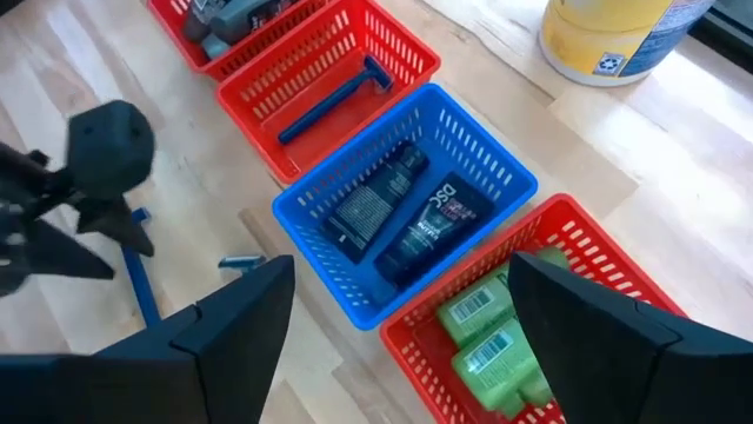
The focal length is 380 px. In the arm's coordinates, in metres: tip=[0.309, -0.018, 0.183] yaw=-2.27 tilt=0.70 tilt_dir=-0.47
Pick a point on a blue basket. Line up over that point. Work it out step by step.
Blue basket: at (405, 212)
Going straight down, the gripper lands at: (435, 312)
Gap right in the image ≈ -0.021 m
Gap up in the image ≈ 0.080 m
Image right, in the arm's axes = (cos(yaw), sin(yaw)) = (cos(-2.27), sin(-2.27)) = (-0.644, -0.765)
Image up, in the arm's axes = (-sin(yaw), cos(yaw)) = (0.765, -0.644)
Move = gap right × image right + gap up × image up = -0.021 × (-0.644, -0.765) + 0.080 × (0.765, -0.644) = (0.075, -0.035) m
Target = tip + move = (0.309, -0.018) + (0.075, -0.035) = (0.384, -0.053) m
Distance to move = √(0.075² + (-0.035)²) = 0.083 m
Lined up before the move (within 0.02 m)? 0.083 ≥ 0.02, so no
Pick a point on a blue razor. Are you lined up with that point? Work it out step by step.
Blue razor: at (335, 95)
Going straight down, the gripper lands at: (435, 312)
Gap right in the image ≈ -0.080 m
Gap up in the image ≈ 0.189 m
Image right, in the arm's axes = (cos(yaw), sin(yaw)) = (cos(-2.27), sin(-2.27)) = (-0.644, -0.765)
Image up, in the arm's axes = (-sin(yaw), cos(yaw)) = (0.765, -0.644)
Move = gap right × image right + gap up × image up = -0.080 × (-0.644, -0.765) + 0.189 × (0.765, -0.644) = (0.196, -0.061) m
Target = tip + move = (0.309, -0.018) + (0.196, -0.061) = (0.505, -0.079) m
Distance to move = √(0.196² + (-0.061)²) = 0.205 m
Lined up (within 0.02 m)? 0.205 ≥ 0.02, so no
